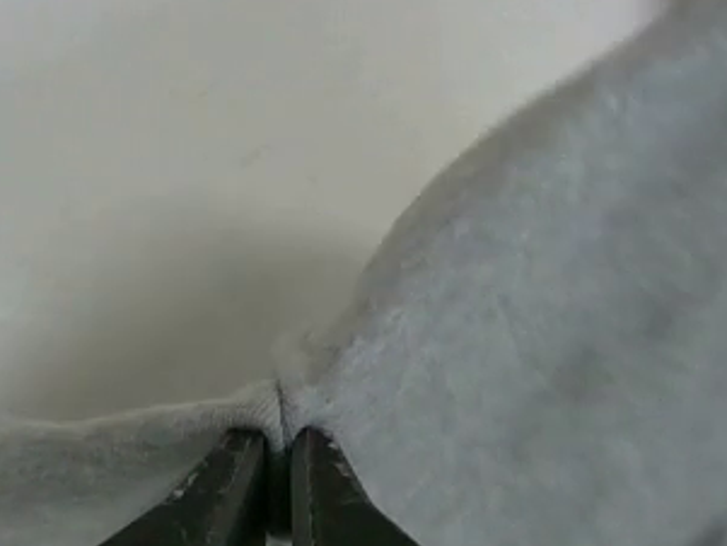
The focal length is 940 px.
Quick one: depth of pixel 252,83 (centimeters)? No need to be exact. Roughly 39 centimeters.
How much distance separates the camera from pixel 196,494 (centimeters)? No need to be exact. Roughly 11 centimeters.
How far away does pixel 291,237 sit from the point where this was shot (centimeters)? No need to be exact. Roughly 38 centimeters.
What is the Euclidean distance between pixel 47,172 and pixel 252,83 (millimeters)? Roughly 104 millimeters.
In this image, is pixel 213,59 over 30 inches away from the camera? No.
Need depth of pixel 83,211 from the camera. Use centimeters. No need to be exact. Roughly 32 centimeters.
